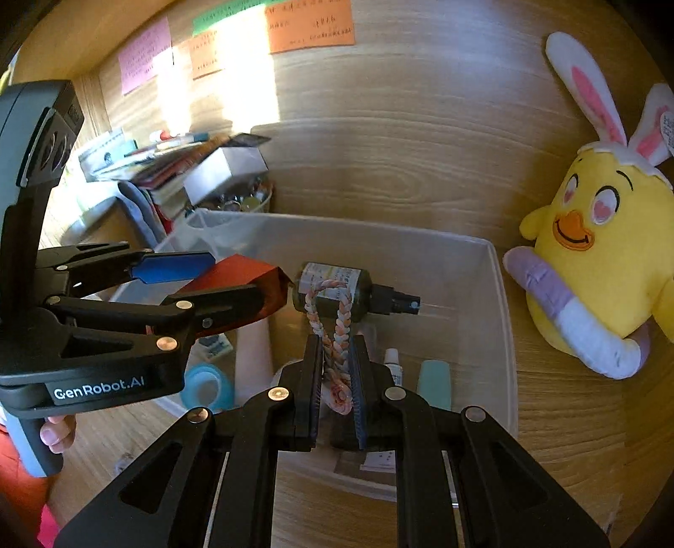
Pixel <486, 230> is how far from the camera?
Its depth is about 253 mm.
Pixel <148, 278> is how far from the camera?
Its depth is about 133 mm.
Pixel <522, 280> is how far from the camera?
Its depth is about 152 mm.
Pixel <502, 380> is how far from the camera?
Its depth is about 96 mm.
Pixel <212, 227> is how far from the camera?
Its depth is about 230 mm.
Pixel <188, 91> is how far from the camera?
Its depth is about 235 mm.
